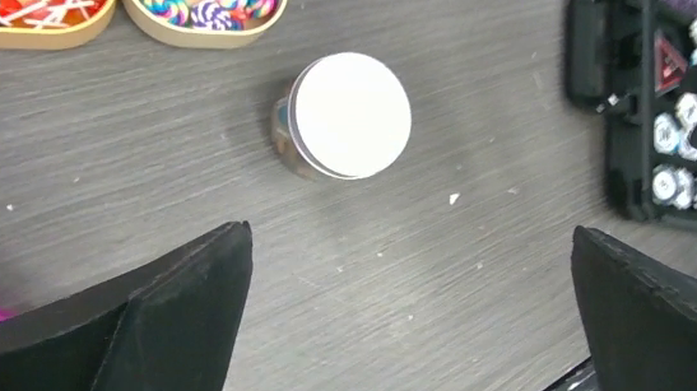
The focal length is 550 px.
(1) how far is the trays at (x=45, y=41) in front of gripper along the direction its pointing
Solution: Estimated 17 cm.
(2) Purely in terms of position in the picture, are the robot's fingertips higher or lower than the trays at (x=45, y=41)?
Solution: In the picture, the robot's fingertips appear lower than the trays at (x=45, y=41).
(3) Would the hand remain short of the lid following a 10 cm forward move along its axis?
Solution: yes
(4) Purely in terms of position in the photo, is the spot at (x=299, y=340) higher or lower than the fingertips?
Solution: The spot at (x=299, y=340) is lower in the photo.
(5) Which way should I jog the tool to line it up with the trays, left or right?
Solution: Going by the photo, left.
